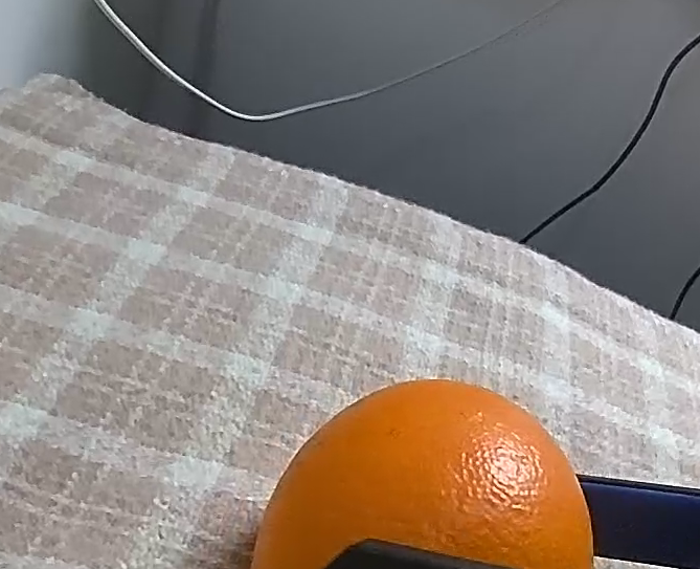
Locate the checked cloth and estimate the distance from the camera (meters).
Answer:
(15,338), 0.161 meters

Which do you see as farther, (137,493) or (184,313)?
(184,313)

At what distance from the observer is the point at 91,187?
222 millimetres

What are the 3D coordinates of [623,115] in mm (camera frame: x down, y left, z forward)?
(-113, -164, 369)

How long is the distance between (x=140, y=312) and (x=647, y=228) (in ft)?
1.129

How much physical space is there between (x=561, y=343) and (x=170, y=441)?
147 mm

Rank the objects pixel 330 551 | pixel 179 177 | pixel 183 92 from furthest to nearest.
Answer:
pixel 183 92, pixel 179 177, pixel 330 551

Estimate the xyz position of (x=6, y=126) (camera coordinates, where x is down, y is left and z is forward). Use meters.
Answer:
(-0.072, 0.139, 0.233)

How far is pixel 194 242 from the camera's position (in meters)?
0.214

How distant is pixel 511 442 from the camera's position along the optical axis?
0.102 meters

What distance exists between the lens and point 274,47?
1.312 feet

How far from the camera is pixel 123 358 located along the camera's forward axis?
0.167m

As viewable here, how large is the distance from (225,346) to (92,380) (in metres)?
0.040

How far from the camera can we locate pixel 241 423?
0.161m

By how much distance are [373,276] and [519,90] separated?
0.703 ft

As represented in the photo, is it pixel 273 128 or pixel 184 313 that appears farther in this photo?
pixel 273 128

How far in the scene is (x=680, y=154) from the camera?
371mm

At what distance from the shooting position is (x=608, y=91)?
1.195ft
